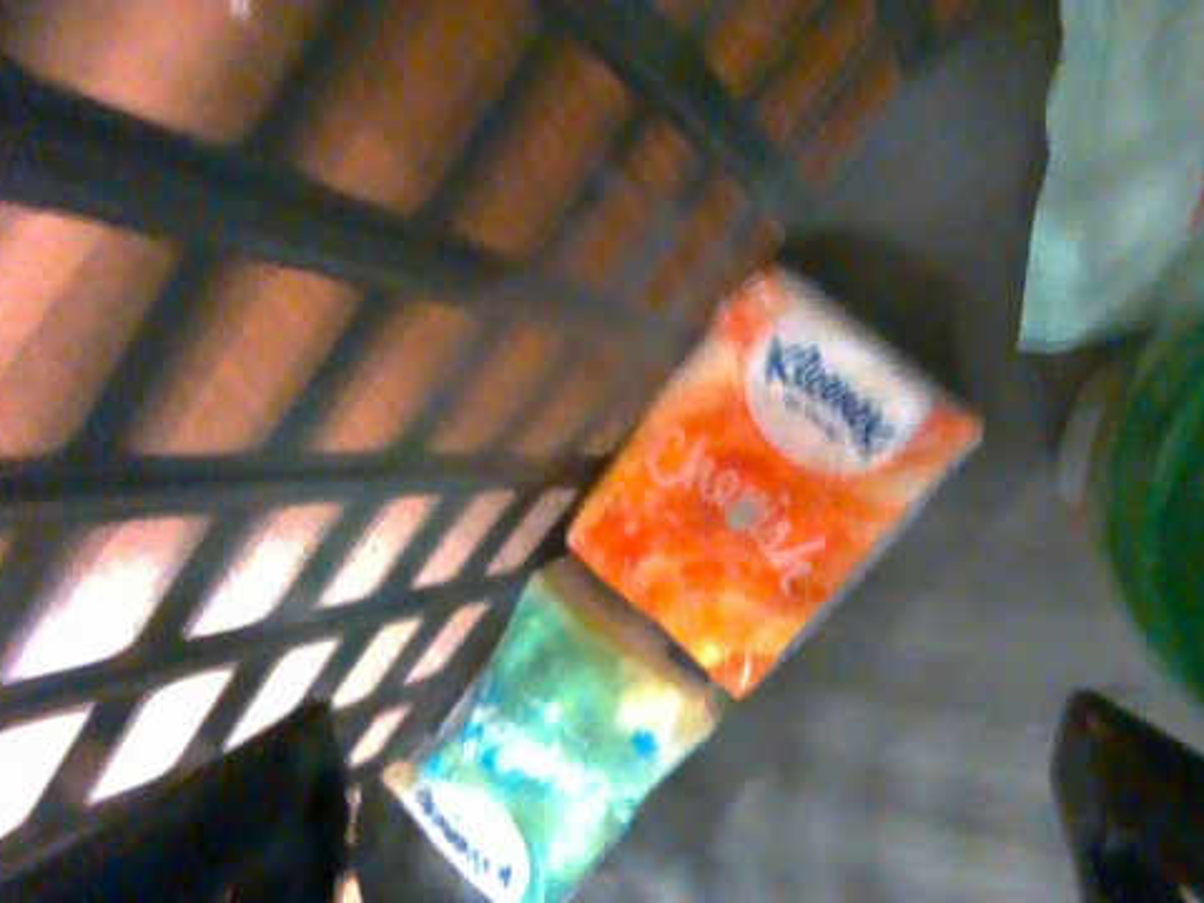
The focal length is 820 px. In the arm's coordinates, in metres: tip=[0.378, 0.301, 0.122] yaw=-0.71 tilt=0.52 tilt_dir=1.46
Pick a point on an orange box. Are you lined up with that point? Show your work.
Orange box: at (796, 442)
Going straight down, the gripper lands at: (815, 609)
Offset right in the picture ≈ -0.004 m
Offset up in the picture ≈ 0.034 m
Picture right, in the arm's axes = (cos(yaw), sin(yaw)) = (cos(-0.71), sin(-0.71)) = (0.758, -0.652)
Picture up, in the arm's axes = (-sin(yaw), cos(yaw)) = (0.652, 0.758)
Move = offset right × picture right + offset up × picture up = -0.004 × (0.758, -0.652) + 0.034 × (0.652, 0.758) = (0.019, 0.028) m
Target = tip + move = (0.378, 0.301) + (0.019, 0.028) = (0.397, 0.329) m
Distance to move = √(0.019² + 0.028²) = 0.034 m
Lined up (within 0.02 m)? 0.034 ≥ 0.02, so no
